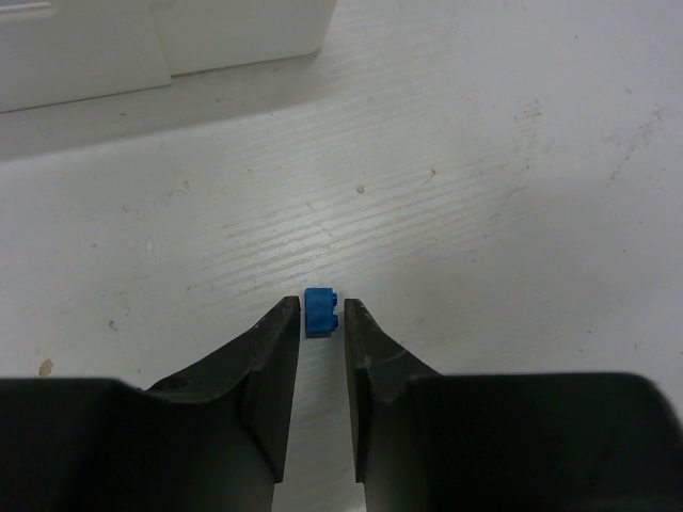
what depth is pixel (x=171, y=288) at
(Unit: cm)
15.1cm

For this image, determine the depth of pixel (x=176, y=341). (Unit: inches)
5.8in

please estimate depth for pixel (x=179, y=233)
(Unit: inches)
6.1in

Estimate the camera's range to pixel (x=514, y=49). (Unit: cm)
19.8cm

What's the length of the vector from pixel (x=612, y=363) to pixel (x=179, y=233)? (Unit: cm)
17.9cm

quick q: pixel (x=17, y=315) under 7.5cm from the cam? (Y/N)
N

